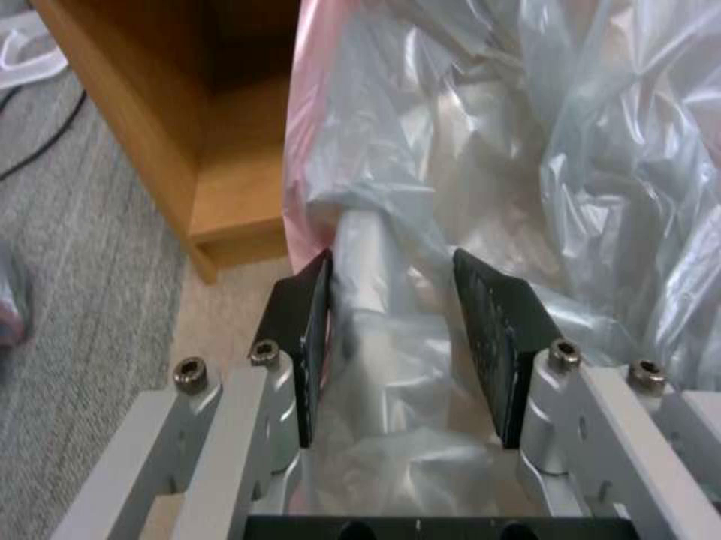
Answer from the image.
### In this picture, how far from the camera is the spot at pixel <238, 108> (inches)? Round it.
Looks like 19 inches.

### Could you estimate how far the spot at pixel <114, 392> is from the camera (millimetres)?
I'd say 399 millimetres.

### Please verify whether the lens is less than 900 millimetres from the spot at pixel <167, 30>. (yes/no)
Yes

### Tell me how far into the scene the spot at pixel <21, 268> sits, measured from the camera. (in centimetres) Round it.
It's about 47 centimetres away.

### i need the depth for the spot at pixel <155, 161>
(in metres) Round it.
The depth is 0.34 metres.

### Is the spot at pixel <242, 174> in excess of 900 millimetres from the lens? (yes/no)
No

